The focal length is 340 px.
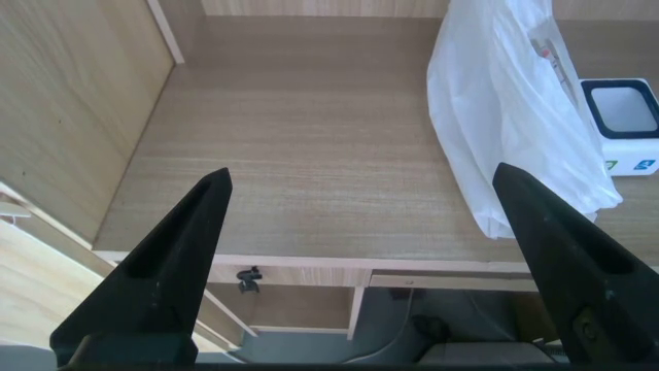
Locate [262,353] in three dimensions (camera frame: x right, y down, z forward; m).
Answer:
(-0.166, 0.429, 0.916)

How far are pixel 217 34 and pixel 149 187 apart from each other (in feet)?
1.01

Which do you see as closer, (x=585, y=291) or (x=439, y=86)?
(x=585, y=291)

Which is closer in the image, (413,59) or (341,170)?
(341,170)

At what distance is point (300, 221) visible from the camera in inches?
14.76

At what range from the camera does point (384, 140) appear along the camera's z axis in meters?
0.44

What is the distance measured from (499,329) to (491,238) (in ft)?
2.42

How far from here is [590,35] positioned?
0.57 metres

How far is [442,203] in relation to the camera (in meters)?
0.39

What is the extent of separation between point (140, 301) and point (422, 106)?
46.3cm

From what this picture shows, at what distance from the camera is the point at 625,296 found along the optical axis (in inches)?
2.84

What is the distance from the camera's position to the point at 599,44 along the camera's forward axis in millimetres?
559

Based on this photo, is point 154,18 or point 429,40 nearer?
point 154,18

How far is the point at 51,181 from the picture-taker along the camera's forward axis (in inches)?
12.19

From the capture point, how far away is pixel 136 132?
1.423 feet

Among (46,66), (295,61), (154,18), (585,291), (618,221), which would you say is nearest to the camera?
(585,291)

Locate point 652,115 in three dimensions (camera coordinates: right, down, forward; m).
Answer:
(0.379, -0.090, 0.388)

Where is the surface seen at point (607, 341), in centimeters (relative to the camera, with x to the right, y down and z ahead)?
(6.3, 3.3, 7.5)

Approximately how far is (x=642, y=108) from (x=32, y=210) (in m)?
0.64

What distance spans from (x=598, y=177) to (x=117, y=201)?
470 mm

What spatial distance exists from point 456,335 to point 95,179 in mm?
932

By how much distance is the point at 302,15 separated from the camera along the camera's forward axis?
59.5 cm

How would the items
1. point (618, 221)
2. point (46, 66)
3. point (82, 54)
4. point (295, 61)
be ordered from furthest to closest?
1. point (295, 61)
2. point (618, 221)
3. point (82, 54)
4. point (46, 66)
